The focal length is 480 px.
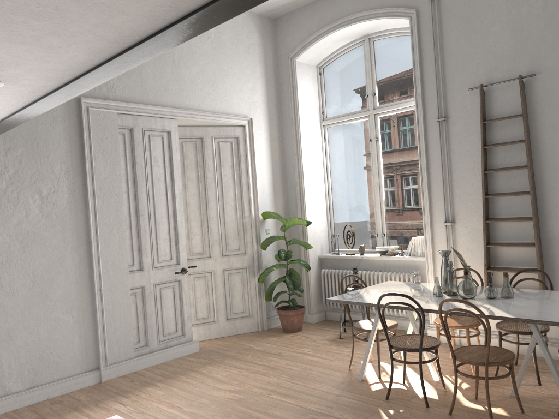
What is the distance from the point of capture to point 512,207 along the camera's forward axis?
4.93 meters

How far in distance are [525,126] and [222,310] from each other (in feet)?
13.7

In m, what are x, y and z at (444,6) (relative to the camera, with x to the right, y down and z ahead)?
(1.81, -2.28, 5.31)

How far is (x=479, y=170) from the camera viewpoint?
514cm

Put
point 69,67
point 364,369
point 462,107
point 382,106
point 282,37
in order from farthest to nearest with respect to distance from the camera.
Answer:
point 282,37, point 382,106, point 462,107, point 364,369, point 69,67

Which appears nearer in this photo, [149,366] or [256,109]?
[149,366]

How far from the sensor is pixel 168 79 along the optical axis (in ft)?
18.9

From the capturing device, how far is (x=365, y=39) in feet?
21.6

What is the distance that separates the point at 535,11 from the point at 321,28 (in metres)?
2.69

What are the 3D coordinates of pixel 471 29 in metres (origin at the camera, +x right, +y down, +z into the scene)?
(2.03, -1.95, 5.12)

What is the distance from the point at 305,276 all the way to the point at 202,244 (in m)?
1.57

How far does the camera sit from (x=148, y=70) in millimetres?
5561

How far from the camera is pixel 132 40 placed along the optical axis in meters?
2.21

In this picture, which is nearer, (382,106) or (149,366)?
(149,366)

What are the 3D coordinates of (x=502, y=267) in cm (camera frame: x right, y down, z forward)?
(232, 56, 503)

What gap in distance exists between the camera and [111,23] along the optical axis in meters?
2.00

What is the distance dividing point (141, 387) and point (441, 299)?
9.75ft

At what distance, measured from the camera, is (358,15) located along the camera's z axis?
6.05m

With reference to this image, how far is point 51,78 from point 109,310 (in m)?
3.02

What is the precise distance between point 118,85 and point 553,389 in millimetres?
5098

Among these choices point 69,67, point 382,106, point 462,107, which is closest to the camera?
point 69,67

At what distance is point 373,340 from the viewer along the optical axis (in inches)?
173

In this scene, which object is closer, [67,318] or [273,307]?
[67,318]
